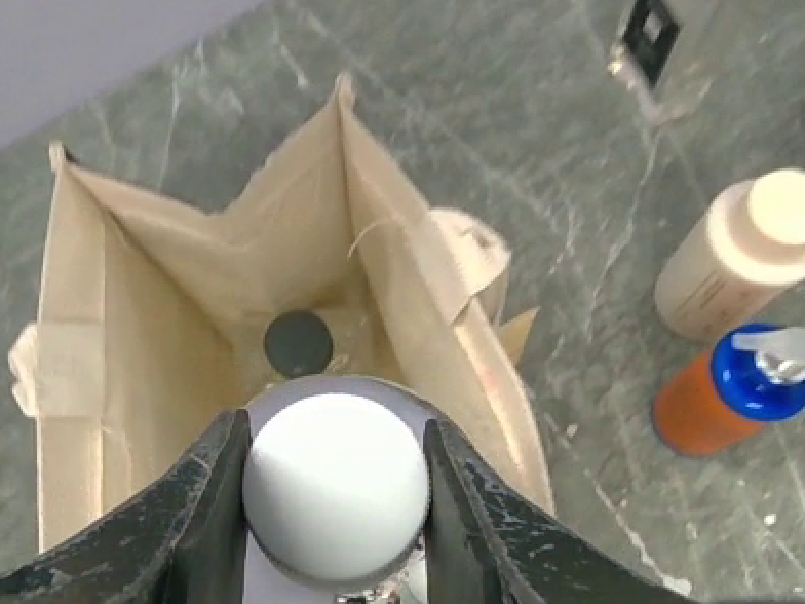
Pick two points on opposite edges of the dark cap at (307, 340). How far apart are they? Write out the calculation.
Real span ≈ 3.5 cm
Edges: (266, 351), (332, 335)
Span in the image = √((332 − 266)² + (351 − 335)²) = 68 px
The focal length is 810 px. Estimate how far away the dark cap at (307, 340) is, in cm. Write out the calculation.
Depth = focal length × real span ÷ span in the image = 810 × 3.5 ÷ 68 = 41.7 cm
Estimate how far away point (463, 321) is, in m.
0.312
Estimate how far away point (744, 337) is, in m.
0.407
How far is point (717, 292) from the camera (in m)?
0.501
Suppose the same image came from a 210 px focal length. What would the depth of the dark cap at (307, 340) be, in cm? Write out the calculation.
Depth = focal length × real span ÷ span in the image = 210 × 3.5 ÷ 68 = 10.8 cm
